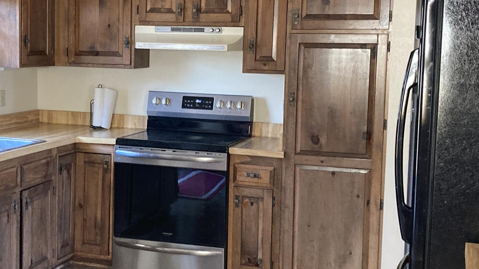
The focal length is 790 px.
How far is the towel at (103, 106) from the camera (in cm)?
572.2
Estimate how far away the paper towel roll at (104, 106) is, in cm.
572.2
